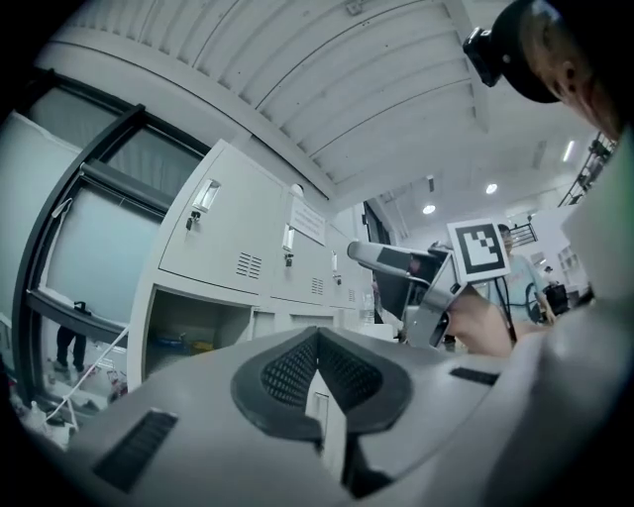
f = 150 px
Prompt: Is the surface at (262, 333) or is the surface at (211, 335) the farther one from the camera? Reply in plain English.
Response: Between the surface at (262, 333) and the surface at (211, 335), the more distant from the lens is the surface at (211, 335).

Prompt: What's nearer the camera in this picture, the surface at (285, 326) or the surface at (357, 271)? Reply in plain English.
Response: Weighing the surface at (285, 326) against the surface at (357, 271) for camera distance, the nearer is the surface at (285, 326).

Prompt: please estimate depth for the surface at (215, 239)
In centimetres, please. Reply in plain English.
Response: Along the camera's viewing axis, the surface at (215, 239) is 33 centimetres out.

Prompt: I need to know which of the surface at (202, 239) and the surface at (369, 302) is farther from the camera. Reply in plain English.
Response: Out of the surface at (202, 239) and the surface at (369, 302), the one further from the camera is the surface at (369, 302).

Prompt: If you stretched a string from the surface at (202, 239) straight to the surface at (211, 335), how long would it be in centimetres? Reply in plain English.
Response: The distance of the surface at (202, 239) from the surface at (211, 335) is about 53 centimetres.

